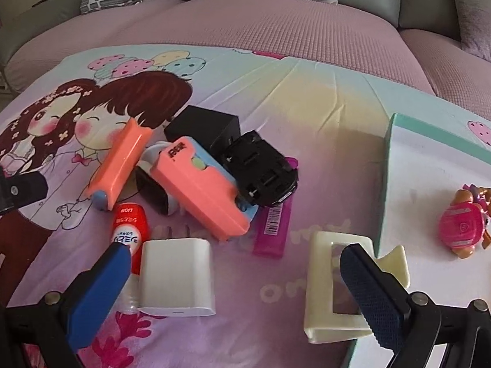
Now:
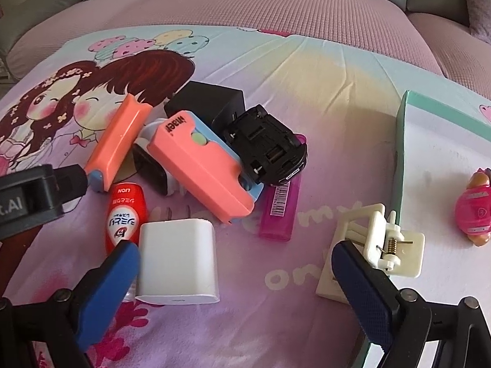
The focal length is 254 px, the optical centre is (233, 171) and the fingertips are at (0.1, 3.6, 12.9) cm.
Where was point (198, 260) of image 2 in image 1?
[196, 275]
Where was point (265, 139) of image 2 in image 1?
[259, 164]
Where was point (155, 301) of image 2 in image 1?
[156, 313]
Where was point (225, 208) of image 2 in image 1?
[223, 228]
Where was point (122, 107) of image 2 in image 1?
[125, 130]
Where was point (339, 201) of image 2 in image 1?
[329, 220]
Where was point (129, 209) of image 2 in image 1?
[132, 228]
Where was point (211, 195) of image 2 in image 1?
[209, 216]
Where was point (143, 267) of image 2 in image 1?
[145, 281]
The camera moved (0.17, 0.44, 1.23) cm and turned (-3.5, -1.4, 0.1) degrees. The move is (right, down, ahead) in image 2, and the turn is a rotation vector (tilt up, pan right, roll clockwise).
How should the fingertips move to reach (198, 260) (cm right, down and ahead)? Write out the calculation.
In image 1: (196, 275)
Lens distortion: small
Corrected for the turn = (196, 275) rotated by (3.5, 1.4, -0.1) degrees = (203, 257)
Disparity in x = 203 - 198 = 5 px, too small to triangulate
Depth by eye: about 11.7 cm
Right of the camera: about -1.7 cm
Down from the camera: about 4.3 cm
From the fingertips = (right, down, depth) - fingertips = (-1.7, 4.3, 11.7) - (0.1, 3.6, 12.9) = (-1.8, 0.7, -1.2) cm
Between the fingers? yes
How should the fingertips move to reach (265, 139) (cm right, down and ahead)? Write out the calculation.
In image 1: (259, 164)
Lens distortion: small
Corrected for the turn = (259, 164) rotated by (3.5, 1.4, -0.1) degrees = (265, 148)
Disparity in y = 148 - 139 = 9 px, too small to triangulate
Depth by eye: about 15.2 cm
Right of the camera = (x - centre x) * depth / focal length = (265 - 233) * 15.2 / 254 = 1.9 cm
Down from the camera = (y - centre y) * depth / focal length = (139 - 171) * 15.2 / 254 = -1.9 cm
From the fingertips = (right, down, depth) - fingertips = (1.9, -1.9, 15.2) - (0.1, 3.6, 12.9) = (1.8, -5.5, 2.3) cm
Between the fingers? no
